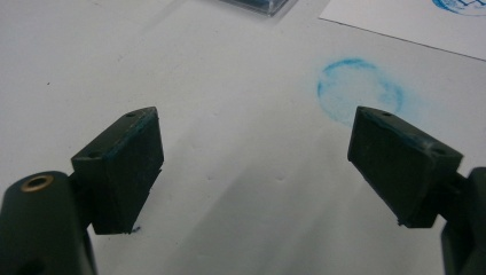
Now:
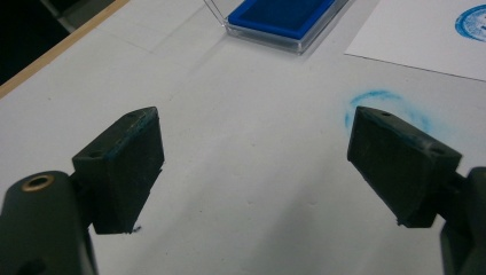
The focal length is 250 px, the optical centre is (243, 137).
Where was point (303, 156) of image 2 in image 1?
[271, 127]
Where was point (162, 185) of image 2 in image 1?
hidden
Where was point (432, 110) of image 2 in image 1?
[406, 81]
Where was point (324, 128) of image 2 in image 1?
[295, 97]
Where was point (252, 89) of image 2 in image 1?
[216, 52]
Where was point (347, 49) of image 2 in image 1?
[322, 13]
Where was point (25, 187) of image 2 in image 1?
on the gripper
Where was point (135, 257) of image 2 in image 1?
hidden
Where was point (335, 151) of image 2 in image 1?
[306, 122]
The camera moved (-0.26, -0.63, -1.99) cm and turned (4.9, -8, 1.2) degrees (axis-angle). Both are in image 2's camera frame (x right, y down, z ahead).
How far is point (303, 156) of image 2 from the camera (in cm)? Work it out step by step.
Match in image 1: (271, 127)
Lens distortion: small
Corrected for the turn = (271, 127) rotated by (-4.9, 8, -1.2) degrees = (307, 147)
Shift in y = 147 - 156 = -9 px, too small to triangulate
Depth ≈ 15.7 cm
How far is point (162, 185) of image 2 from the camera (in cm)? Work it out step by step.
Match in image 1: hidden, so can't triangulate
Depth ≈ 17.4 cm
